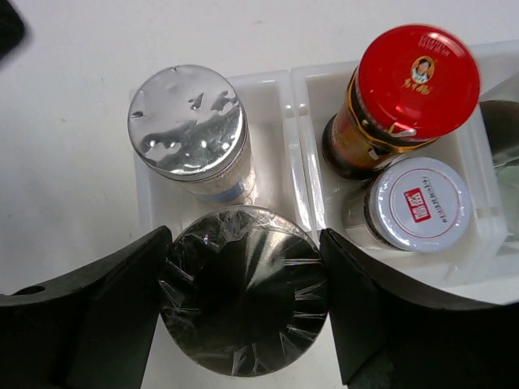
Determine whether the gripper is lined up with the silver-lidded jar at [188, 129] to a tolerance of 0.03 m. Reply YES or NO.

NO

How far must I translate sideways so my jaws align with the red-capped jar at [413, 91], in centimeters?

right 8.6 cm

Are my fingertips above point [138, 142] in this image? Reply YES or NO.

NO

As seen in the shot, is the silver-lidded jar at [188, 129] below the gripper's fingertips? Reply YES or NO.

NO

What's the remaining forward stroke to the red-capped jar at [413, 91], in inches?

approx. 2.6 in

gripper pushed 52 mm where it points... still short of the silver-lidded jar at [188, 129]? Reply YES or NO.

NO

